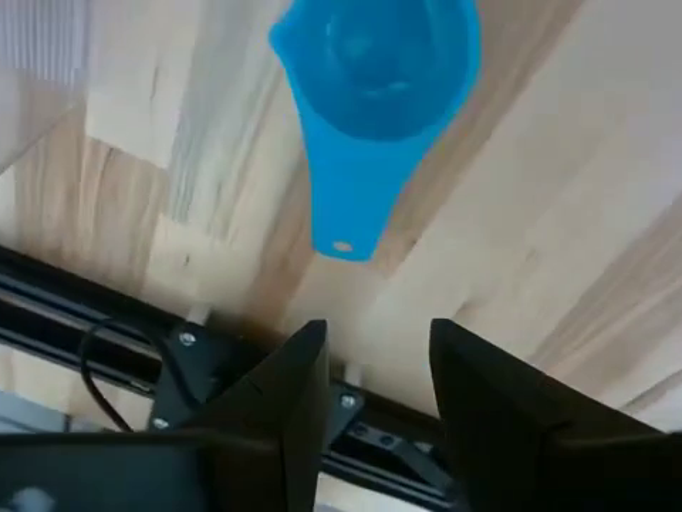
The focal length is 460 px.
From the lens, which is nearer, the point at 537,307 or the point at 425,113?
the point at 425,113

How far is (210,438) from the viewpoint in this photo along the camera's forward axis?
0.035 m

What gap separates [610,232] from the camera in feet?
0.731

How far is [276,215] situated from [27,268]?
170 mm

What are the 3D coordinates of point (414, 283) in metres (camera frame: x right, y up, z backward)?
(0.041, -0.016, -0.258)

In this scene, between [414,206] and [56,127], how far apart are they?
0.606 ft

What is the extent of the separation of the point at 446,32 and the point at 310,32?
0.047 m

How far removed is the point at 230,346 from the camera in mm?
280

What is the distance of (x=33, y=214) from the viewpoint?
26.6 centimetres

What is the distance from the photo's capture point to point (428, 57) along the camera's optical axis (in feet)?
0.560

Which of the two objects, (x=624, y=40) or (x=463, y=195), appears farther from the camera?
(x=463, y=195)

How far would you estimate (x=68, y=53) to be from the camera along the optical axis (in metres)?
0.205

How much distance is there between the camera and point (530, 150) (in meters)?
0.204

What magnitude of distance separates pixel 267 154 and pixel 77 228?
132 mm

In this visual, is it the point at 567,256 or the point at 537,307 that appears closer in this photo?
the point at 567,256

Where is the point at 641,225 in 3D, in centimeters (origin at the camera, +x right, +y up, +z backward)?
(14.2, 1.4, -21.8)

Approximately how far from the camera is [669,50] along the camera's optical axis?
17.4 cm

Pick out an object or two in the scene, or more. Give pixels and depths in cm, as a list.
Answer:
- light blue cup [371,86]: 18.3 cm
